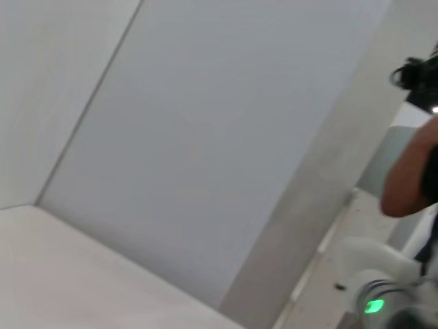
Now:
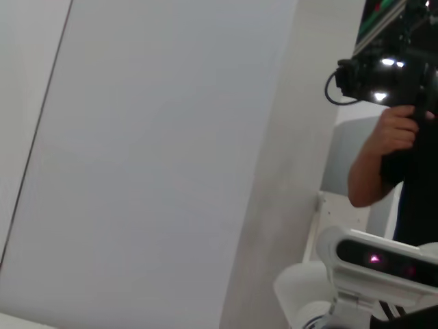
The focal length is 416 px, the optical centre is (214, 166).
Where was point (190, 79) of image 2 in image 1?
[272, 43]
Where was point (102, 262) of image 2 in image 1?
[145, 193]
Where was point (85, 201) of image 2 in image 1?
[144, 132]
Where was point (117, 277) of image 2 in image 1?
[154, 209]
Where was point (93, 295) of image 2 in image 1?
[129, 219]
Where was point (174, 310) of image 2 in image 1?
[197, 254]
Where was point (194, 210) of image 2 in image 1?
[240, 169]
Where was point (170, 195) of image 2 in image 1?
[222, 149]
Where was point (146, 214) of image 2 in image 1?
[195, 161]
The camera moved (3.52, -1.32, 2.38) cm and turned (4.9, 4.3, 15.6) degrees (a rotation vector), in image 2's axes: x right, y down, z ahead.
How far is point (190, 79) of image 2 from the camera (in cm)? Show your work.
Same point in image 1: (272, 43)
Lens distortion: small
Corrected for the turn = (272, 43) rotated by (-4.9, -4.3, -15.6) degrees = (210, 74)
Disparity in x = 210 - 190 = 20 px
Pixels from centre = 210 - 214 = -4 px
Depth = (focal length * move right - pixels from centre * move ahead) / disparity = (416 * 3.52 - (-4) * 2.38) / 20 = (1464.32 - (-9.52)) / 20 = 1473.84 / 20 = 73.7 cm
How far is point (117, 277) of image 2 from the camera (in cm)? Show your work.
Same point in image 1: (154, 209)
Lens distortion: small
Corrected for the turn = (154, 209) rotated by (-4.9, -4.3, -15.6) degrees = (140, 265)
Disparity in x = 140 - 117 = 23 px
Pixels from centre = 140 - 214 = -74 px
Depth = (focal length * move right - pixels from centre * move ahead) / disparity = (416 * 3.52 - (-74) * 2.38) / 23 = (1464.32 - (-176.12)) / 23 = 1640.44 / 23 = 71.3 cm
